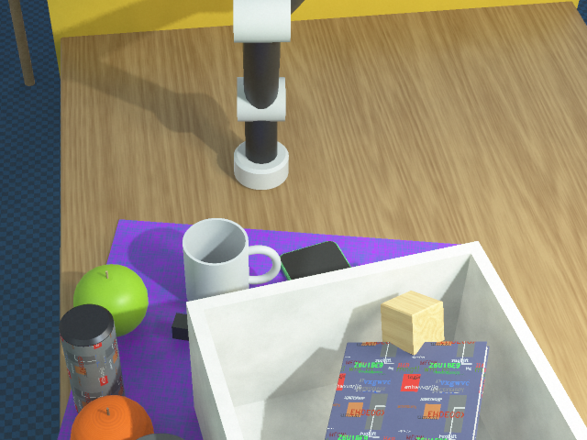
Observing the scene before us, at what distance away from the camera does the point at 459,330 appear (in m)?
1.14

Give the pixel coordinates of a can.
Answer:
[91,354]

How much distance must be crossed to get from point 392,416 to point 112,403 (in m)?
0.27

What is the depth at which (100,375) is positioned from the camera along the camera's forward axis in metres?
1.06

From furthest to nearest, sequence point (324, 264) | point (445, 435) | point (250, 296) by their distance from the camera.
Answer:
point (324, 264) > point (250, 296) > point (445, 435)

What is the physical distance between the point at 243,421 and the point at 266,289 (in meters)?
0.17

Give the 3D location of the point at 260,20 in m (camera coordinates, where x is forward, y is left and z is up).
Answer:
(1.088, 0.033, 0.202)

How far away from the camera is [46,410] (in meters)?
2.19

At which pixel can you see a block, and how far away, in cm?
[180,327], 118.4 cm

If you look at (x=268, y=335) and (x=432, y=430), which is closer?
(x=432, y=430)

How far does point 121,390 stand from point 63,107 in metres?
0.52

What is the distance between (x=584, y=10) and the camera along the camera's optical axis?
10.702ft

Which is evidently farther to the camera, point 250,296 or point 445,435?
point 250,296

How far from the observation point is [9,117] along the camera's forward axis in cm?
284.9

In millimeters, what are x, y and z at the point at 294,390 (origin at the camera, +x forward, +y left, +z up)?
(1144, -1, -182)

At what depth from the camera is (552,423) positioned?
37.65 inches

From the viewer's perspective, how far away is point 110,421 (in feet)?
3.38

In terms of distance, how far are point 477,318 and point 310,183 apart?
0.37 metres

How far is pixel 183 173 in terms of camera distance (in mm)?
1396
